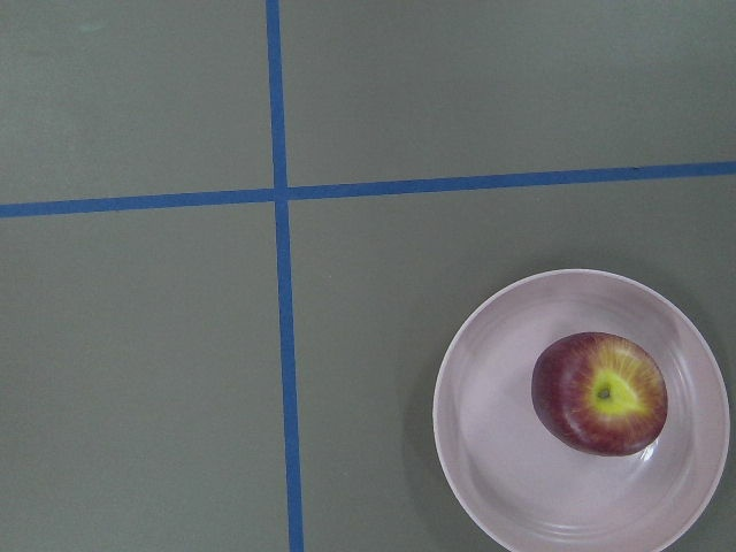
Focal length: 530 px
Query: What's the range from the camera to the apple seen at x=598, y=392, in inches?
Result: roughly 12.5 in
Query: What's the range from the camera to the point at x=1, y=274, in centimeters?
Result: roughly 40.0 cm
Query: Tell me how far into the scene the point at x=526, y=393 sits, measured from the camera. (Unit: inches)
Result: roughly 15.1 in
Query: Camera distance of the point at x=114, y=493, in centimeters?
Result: roughly 38.4 cm
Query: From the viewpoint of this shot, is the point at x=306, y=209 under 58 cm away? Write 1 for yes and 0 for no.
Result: 1
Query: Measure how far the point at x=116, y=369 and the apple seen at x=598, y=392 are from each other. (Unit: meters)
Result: roughly 0.330 m
